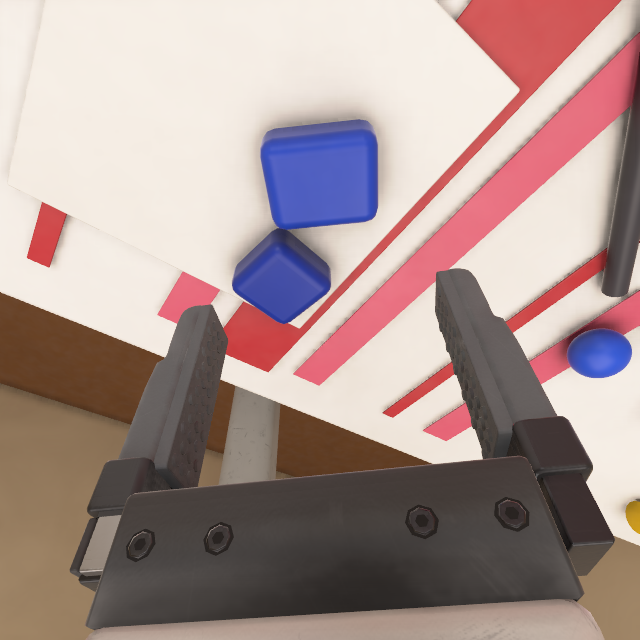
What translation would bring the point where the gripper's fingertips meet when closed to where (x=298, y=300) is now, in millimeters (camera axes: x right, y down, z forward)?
(-15, -9, 131)

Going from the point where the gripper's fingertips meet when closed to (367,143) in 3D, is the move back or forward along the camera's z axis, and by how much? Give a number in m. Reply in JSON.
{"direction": "forward", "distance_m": 0.067}

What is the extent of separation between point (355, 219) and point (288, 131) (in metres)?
0.056

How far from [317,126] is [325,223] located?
49mm

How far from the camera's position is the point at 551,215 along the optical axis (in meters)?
0.257

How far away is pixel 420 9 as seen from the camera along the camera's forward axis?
18.1 centimetres

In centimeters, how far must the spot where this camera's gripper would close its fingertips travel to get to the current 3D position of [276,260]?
11.8

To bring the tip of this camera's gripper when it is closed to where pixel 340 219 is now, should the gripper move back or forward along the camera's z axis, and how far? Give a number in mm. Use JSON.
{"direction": "forward", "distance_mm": 93}

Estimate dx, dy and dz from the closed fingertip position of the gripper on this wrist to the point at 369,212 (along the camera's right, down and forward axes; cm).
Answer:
(2.5, -5.4, 9.1)

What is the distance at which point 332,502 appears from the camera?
6.5 cm

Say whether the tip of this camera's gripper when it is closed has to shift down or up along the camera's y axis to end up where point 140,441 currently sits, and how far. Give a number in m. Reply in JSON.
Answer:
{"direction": "down", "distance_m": 0.031}

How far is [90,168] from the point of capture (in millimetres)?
226

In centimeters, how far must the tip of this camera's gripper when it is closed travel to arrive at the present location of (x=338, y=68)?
13.4

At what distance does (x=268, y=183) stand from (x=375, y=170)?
0.055 m

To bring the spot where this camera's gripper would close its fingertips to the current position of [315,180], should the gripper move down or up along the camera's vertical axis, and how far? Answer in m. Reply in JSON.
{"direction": "up", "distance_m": 0.067}

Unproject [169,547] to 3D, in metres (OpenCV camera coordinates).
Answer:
(-0.024, 0.036, 0.064)

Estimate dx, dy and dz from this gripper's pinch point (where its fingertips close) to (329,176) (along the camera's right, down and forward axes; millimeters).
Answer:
(3, -69, 76)

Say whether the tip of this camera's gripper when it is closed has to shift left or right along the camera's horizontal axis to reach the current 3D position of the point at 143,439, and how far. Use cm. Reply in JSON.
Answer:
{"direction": "left", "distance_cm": 4.2}

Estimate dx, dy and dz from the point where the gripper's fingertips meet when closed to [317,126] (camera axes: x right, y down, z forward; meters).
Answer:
(-0.003, -0.094, 0.077)

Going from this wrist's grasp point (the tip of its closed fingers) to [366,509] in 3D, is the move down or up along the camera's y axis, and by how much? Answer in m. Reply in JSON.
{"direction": "down", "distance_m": 0.033}
